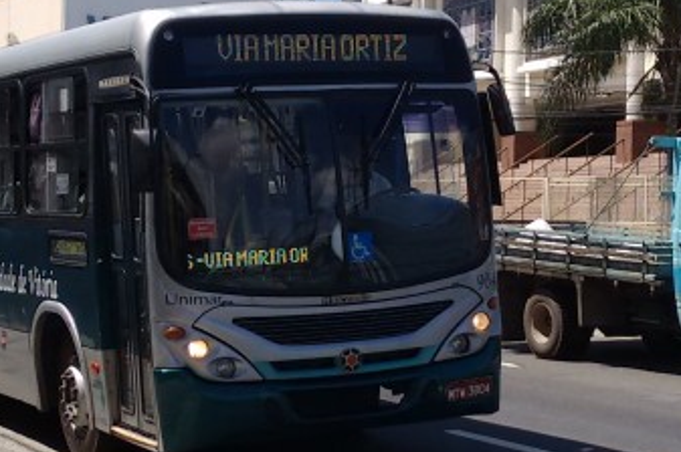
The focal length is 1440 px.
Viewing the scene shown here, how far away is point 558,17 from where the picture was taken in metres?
33.4

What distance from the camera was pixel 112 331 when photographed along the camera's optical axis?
968cm

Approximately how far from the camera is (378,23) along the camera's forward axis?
31.5ft

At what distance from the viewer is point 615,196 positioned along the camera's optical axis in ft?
69.0

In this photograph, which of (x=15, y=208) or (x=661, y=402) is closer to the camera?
(x=15, y=208)

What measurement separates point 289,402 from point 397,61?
2373 millimetres

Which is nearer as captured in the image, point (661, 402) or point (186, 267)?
point (186, 267)

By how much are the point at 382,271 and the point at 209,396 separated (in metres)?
1.39

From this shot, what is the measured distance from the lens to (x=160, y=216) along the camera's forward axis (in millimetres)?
8907

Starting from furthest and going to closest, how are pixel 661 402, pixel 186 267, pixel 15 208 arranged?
1. pixel 661 402
2. pixel 15 208
3. pixel 186 267

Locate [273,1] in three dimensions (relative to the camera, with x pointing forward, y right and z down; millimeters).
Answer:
(9584, -443, -1493)

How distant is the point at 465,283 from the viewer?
9.63m

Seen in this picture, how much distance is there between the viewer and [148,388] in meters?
9.19

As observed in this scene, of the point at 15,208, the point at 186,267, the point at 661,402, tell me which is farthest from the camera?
the point at 661,402

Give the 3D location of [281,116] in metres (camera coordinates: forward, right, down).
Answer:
(9.08, -0.37, -0.69)

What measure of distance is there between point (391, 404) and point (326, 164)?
1.63 m

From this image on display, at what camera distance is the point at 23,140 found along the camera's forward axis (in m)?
11.2

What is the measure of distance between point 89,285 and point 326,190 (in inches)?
74.3

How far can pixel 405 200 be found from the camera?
9.43m

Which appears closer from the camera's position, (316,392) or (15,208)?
(316,392)

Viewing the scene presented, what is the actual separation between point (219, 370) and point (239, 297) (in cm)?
47

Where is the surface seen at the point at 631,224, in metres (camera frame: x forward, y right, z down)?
(17.66, 3.55, -0.01)

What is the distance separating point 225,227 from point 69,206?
72.1 inches
